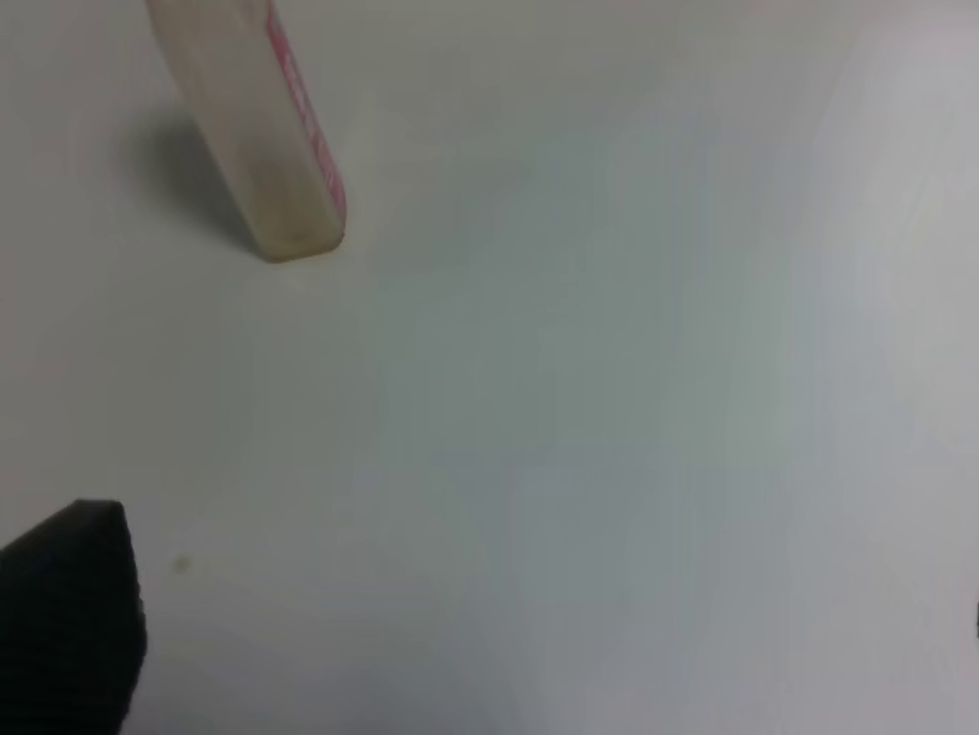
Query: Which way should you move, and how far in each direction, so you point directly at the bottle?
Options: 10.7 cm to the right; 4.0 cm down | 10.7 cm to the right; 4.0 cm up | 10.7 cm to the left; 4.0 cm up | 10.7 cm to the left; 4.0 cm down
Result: 10.7 cm to the left; 4.0 cm up
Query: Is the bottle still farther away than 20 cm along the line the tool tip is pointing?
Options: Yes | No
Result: Yes
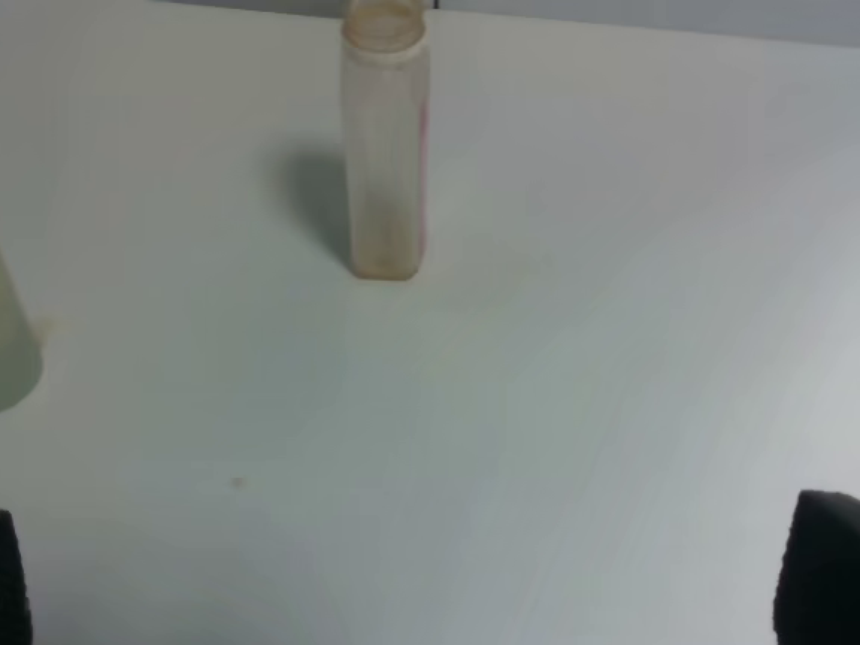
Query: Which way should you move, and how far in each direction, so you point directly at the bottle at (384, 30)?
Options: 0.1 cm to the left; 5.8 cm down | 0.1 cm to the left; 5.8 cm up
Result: 0.1 cm to the left; 5.8 cm up
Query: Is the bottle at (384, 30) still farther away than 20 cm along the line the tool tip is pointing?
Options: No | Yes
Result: Yes
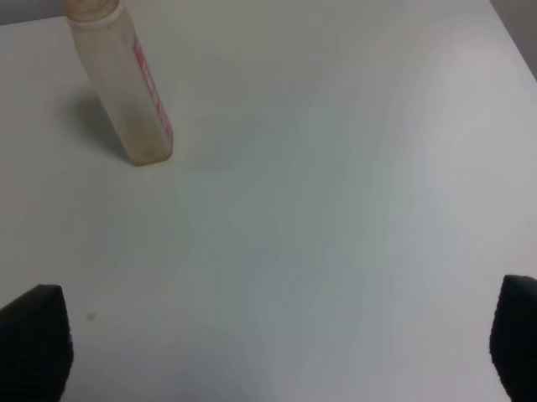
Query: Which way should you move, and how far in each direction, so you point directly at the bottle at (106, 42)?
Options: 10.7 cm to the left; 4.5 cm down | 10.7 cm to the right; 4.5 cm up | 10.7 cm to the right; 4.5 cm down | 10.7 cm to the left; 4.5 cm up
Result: 10.7 cm to the left; 4.5 cm up
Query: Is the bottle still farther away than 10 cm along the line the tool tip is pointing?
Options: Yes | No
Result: Yes
